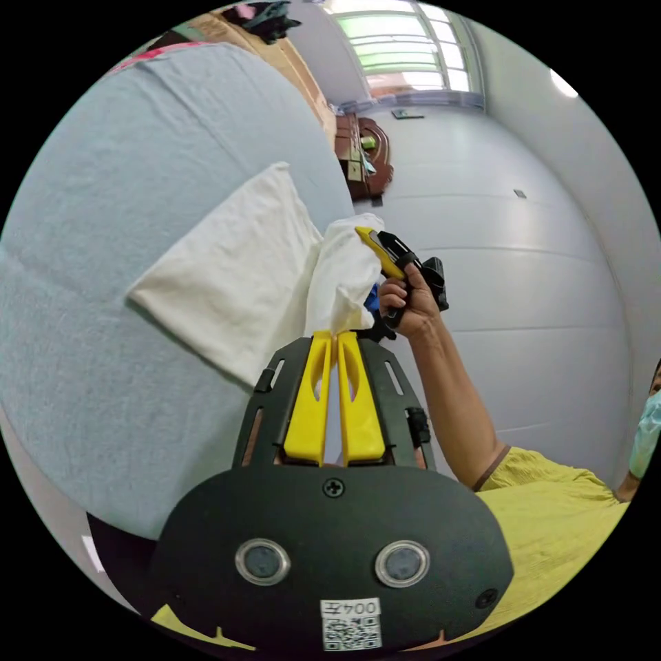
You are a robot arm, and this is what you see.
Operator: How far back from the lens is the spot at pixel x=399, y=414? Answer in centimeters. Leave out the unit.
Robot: 7.2
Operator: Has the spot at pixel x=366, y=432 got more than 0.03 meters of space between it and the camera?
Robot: Yes.
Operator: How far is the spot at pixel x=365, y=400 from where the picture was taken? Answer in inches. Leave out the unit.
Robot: 3.1
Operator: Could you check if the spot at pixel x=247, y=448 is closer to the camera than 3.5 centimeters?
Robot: No.
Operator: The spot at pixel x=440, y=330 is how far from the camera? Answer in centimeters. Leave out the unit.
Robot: 27.3
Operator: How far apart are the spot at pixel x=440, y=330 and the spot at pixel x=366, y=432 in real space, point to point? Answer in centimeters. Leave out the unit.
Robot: 26.0
